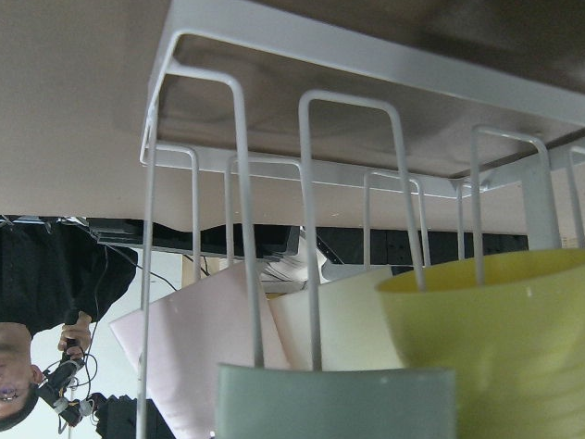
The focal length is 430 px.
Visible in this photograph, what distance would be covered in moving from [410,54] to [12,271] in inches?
62.27

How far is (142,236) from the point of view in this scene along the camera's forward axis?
52.2cm

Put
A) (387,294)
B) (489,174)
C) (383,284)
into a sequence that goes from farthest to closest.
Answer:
1. (489,174)
2. (383,284)
3. (387,294)

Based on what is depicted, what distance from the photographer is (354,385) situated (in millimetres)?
99

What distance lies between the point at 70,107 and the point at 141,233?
1.102ft

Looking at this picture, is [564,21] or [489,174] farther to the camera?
[489,174]

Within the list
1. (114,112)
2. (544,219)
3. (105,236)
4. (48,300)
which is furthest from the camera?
(48,300)

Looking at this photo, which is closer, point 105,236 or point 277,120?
point 277,120

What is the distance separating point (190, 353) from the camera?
0.185 meters

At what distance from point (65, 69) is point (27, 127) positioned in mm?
75

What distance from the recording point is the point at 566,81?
6.98 inches

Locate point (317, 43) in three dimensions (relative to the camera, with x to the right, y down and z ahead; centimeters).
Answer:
(0.8, -5.4, 13.2)

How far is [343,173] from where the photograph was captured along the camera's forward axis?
284 mm

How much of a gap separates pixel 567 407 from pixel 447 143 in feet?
0.515

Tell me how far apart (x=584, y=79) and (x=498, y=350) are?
12.3 cm

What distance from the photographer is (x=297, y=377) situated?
0.102 metres

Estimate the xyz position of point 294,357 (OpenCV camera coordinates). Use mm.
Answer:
(1, 69, 217)

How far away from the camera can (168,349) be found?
7.25 inches

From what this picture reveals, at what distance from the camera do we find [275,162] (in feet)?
0.846

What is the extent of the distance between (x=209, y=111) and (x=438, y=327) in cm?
13.7

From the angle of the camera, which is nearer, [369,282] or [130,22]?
[130,22]

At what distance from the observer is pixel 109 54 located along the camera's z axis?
0.156 m

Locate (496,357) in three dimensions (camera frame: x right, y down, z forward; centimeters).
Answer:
(6.1, 4.1, 12.7)
